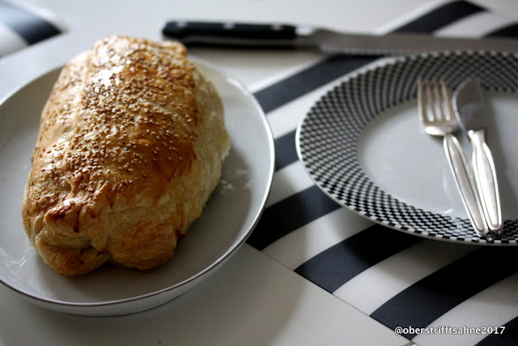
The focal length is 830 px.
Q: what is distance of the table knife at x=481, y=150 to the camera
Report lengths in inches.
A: Approximately 26.5 inches.
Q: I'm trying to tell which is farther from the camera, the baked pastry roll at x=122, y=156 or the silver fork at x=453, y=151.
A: The silver fork.
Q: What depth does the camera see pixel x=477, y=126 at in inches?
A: Approximately 27.7 inches.
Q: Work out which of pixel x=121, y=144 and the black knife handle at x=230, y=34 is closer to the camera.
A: Pixel x=121, y=144.
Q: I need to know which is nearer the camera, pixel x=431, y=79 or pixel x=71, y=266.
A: Pixel x=71, y=266.
